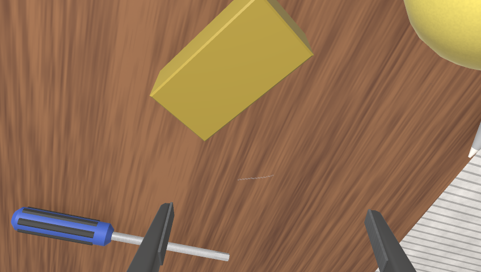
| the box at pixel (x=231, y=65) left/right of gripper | left |
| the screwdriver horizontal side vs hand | left |
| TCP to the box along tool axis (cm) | 4.1 |
